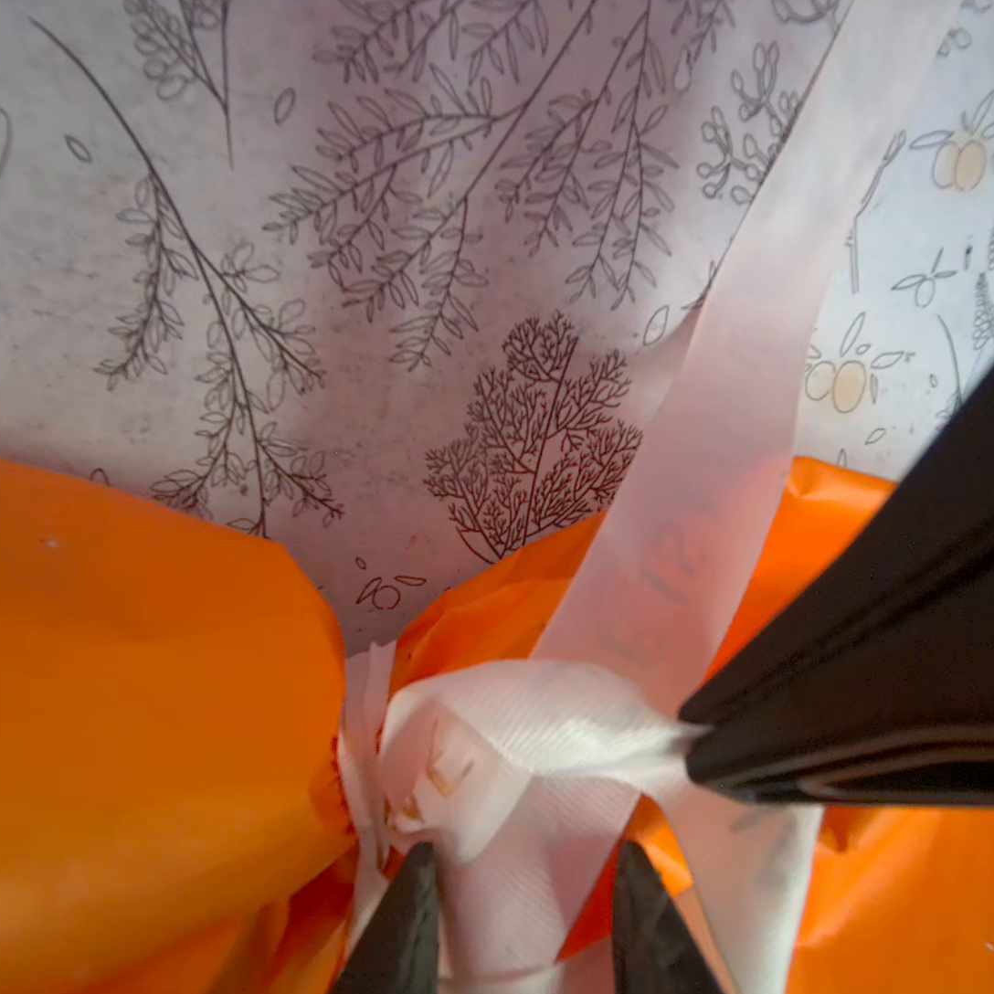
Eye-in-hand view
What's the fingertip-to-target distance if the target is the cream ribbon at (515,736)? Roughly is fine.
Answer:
3cm
